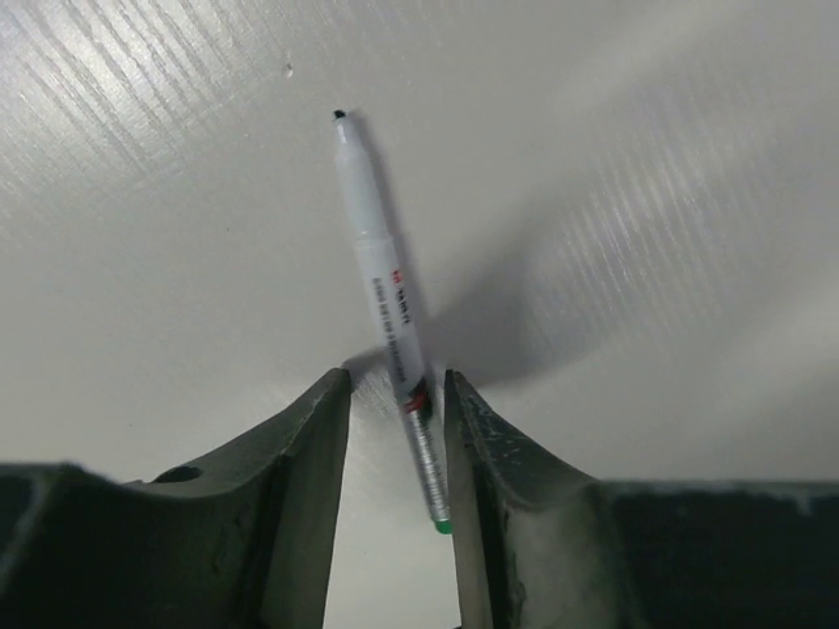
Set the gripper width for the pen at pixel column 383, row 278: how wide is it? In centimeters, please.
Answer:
1.0 centimeters
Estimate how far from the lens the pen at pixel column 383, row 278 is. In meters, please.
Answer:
0.134 meters
